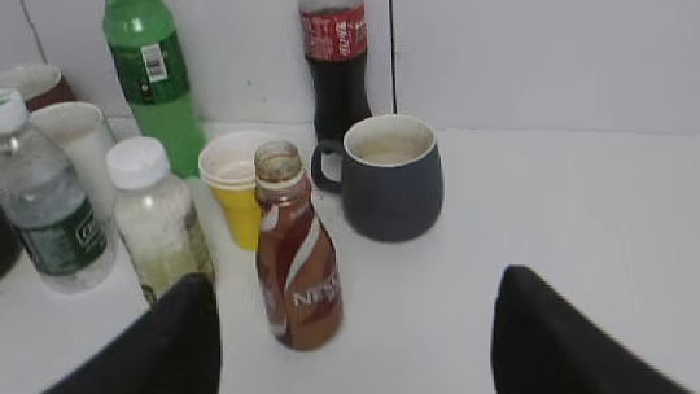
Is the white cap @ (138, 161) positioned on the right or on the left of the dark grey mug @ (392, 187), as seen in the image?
left

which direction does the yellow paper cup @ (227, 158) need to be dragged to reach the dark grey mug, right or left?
right

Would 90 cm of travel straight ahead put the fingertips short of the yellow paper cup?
No.

